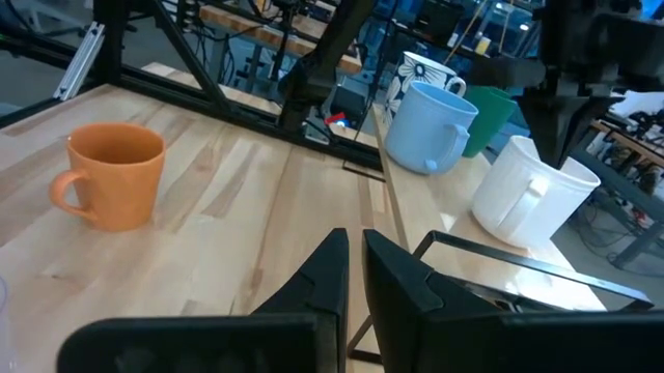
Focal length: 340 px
**Question:** In a depth map from this camera where larger values mean farther, would the handle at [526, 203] have a smaller value than the dark green cup at [492, 102]?
**Answer:** Yes

**Question:** To make 'the dark green cup at [492, 102] is ___ the camera than the handle' true, which would you put in the blank, closer to or farther from?
**Answer:** Farther from

**Question:** If this photo is mirrored horizontally, which side of the faceted orange mug will the dark green cup at [492, 102] be on, right or left?
**Answer:** Left

**Question:** Which side, left or right, should the arm veer to avoid clipping the faceted orange mug?
**Answer:** Right

